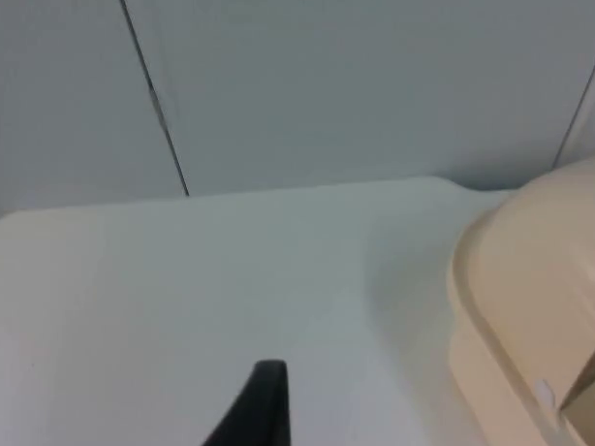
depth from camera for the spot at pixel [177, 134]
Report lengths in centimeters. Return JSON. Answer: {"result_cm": 57.3}
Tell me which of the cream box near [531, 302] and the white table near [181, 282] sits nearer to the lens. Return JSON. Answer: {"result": "cream box"}
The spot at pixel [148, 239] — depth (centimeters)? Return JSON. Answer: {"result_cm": 62.1}
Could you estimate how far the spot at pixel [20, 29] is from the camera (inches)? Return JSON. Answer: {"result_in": 18.5}
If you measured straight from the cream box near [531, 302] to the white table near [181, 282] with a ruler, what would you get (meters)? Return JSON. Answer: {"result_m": 0.344}
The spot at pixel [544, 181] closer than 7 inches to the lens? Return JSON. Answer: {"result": false}
